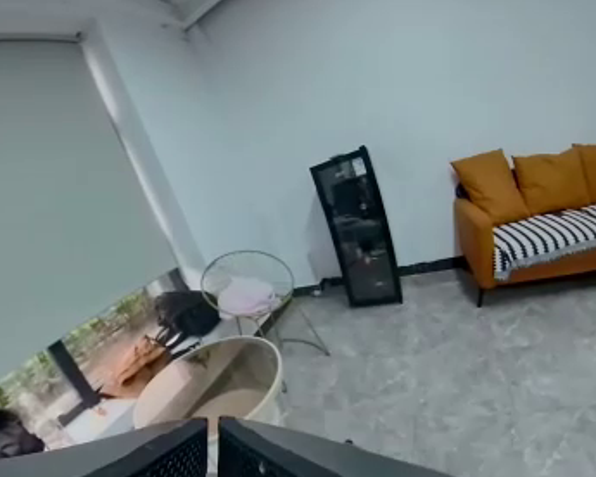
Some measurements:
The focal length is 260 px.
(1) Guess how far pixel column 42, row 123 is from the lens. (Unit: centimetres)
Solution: Its depth is about 92.3 centimetres.
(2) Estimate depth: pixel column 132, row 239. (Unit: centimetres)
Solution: Somewhere near 128.5 centimetres.
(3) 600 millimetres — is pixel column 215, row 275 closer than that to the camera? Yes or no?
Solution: no
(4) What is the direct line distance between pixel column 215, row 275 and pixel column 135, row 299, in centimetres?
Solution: About 57.4 centimetres apart.
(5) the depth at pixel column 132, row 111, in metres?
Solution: Approximately 1.333 metres.
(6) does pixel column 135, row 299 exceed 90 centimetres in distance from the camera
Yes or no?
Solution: yes
